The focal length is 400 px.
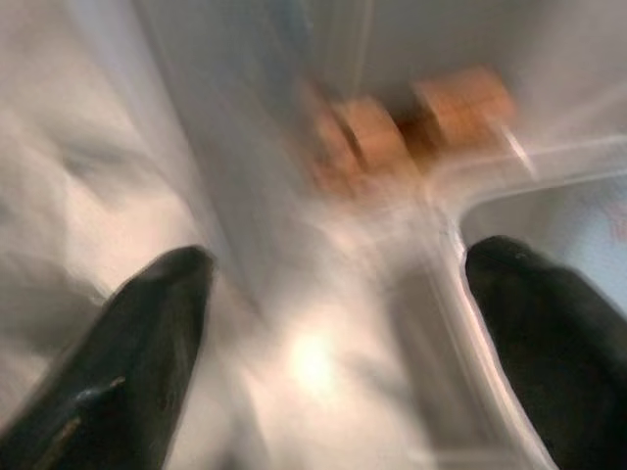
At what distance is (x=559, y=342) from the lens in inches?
2.63

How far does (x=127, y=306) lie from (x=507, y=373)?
0.257 ft

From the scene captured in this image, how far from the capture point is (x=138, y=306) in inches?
2.65

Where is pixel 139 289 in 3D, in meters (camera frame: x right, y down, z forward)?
(-0.031, 0.011, 0.072)

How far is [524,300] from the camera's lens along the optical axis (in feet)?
0.249

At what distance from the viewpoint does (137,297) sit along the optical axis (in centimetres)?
7.0

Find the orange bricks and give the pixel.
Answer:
[458, 110]

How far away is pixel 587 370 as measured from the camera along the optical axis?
0.062 meters

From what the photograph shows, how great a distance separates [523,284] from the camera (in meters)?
0.077

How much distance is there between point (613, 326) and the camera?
0.062 meters

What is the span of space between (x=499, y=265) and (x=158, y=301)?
0.071 metres

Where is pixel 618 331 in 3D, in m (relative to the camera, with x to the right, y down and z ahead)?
(0.048, 0.016, 0.061)

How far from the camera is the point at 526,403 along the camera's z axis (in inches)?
3.09
